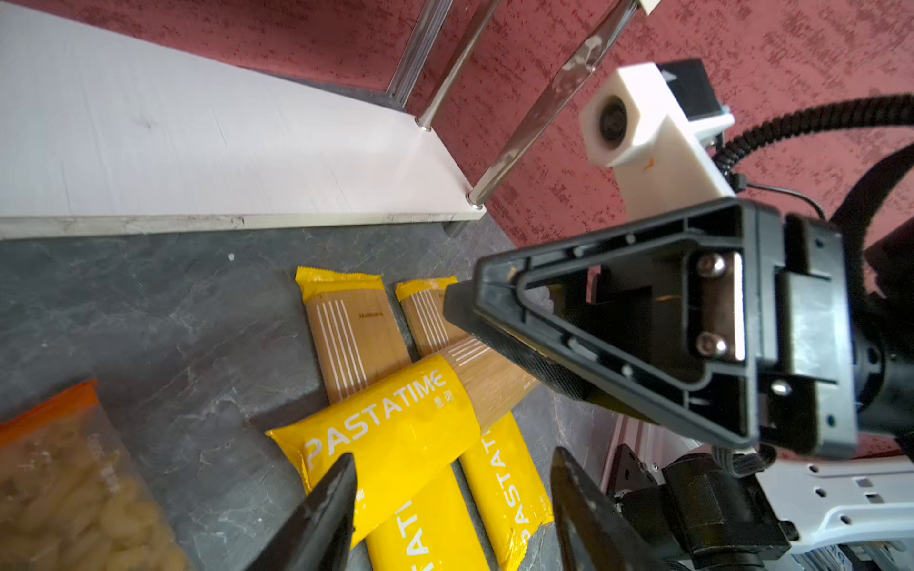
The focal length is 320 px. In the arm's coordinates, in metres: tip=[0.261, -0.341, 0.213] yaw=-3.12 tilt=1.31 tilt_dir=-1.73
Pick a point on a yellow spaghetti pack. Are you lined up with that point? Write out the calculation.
Yellow spaghetti pack: pixel (404, 425)
Where the gripper would land if lowered vertically: (287, 560)
Error right in the picture ≈ 0.049 m
Error up in the picture ≈ 0.073 m
Picture right, in the arm's axes = (cos(yaw), sin(yaw)) = (cos(-3.12), sin(-3.12)) = (-1.000, -0.022)
Picture up, in the arm's axes = (-sin(yaw), cos(yaw)) = (0.022, -1.000)
Move = error right · picture right + error up · picture up = 0.049 · (-1.000, -0.022) + 0.073 · (0.022, -1.000) = (-0.047, -0.074) m
Target = tip + move = (0.261, -0.341) + (-0.047, -0.074) = (0.214, -0.415) m
Distance to move = √((-0.047)² + (-0.074)²) = 0.088 m
Lined up (within 0.02 m)? 0.088 ≥ 0.02, so no
